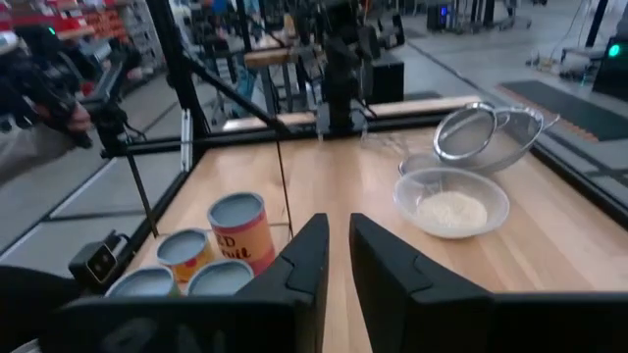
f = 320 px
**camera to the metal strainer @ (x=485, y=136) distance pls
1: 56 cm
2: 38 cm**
1

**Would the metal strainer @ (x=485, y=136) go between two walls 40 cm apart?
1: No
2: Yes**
2

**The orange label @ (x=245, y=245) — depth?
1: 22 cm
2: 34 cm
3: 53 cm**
2

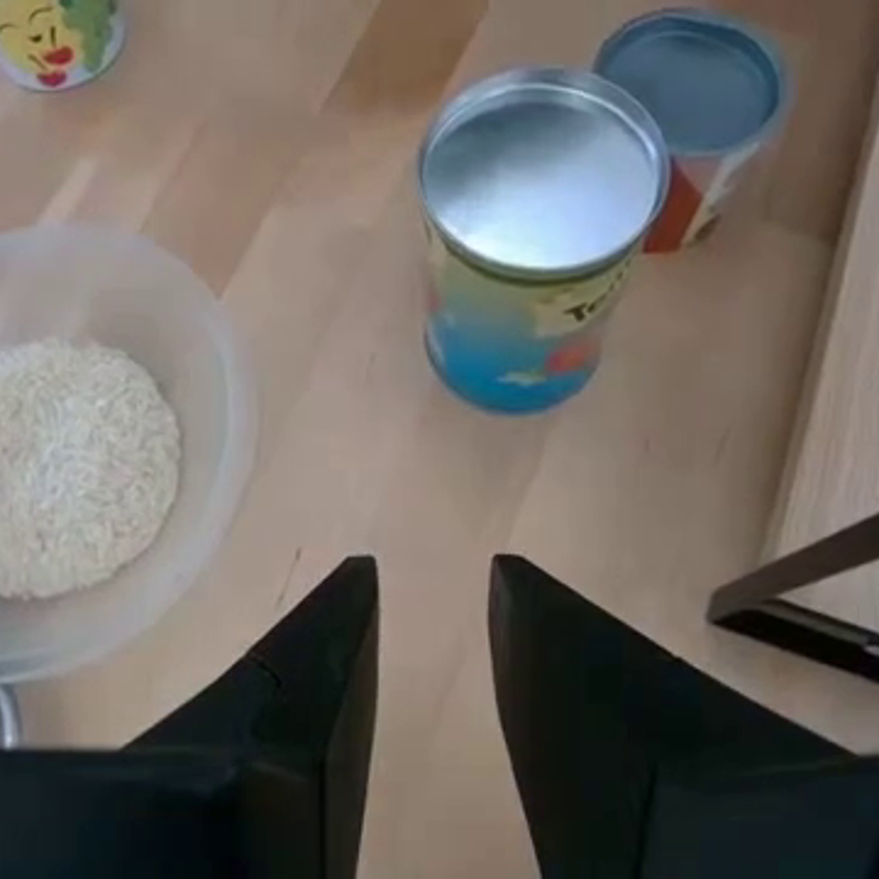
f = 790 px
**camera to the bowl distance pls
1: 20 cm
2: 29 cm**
2

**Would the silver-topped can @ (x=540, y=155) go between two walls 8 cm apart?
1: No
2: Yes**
2

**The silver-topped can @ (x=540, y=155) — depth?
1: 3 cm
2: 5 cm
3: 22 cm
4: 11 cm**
3

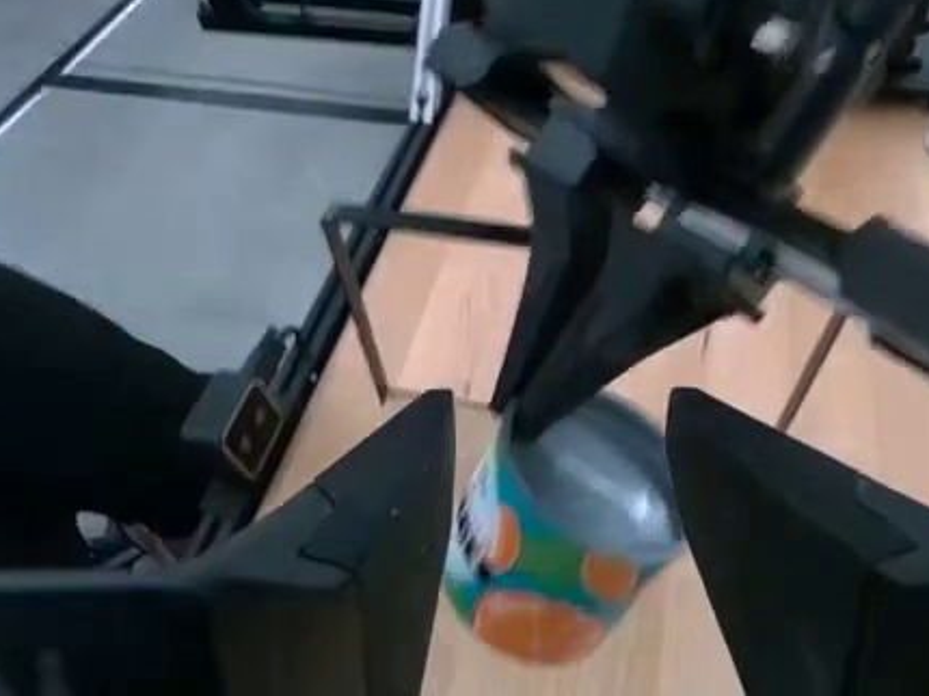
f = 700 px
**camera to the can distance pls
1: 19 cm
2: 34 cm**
1

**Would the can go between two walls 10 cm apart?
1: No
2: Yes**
2

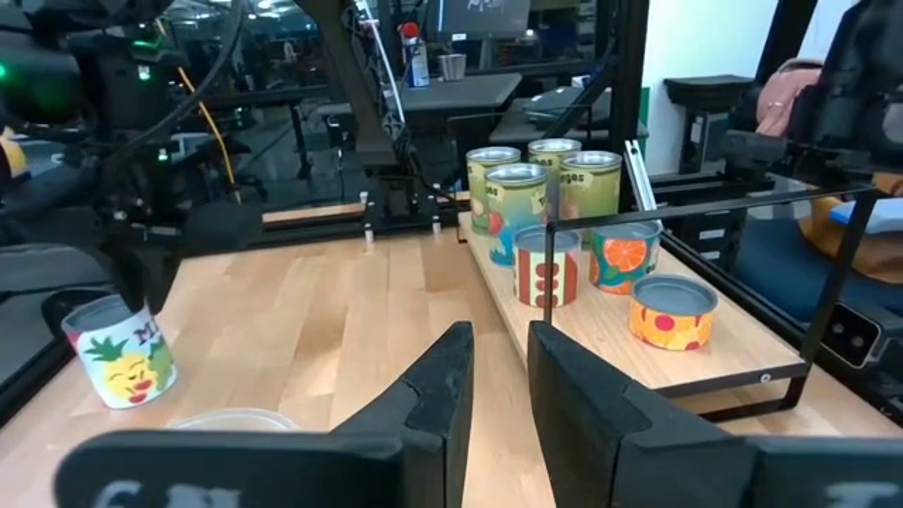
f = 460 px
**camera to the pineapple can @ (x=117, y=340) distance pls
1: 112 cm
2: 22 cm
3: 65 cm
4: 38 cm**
4

